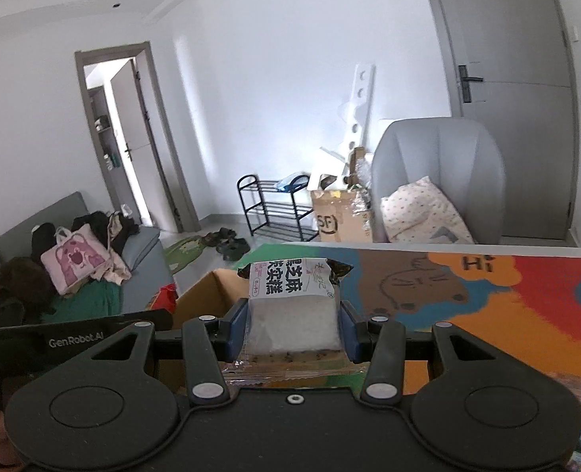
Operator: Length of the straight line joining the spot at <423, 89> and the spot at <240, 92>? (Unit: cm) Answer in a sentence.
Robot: The direct distance between the spot at <423, 89> and the spot at <240, 92> works out to 141.1 cm.
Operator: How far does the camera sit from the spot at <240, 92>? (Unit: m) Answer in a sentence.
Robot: From the lens, the spot at <240, 92> is about 2.179 m away.
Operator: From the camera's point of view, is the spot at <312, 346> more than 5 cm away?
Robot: Yes.
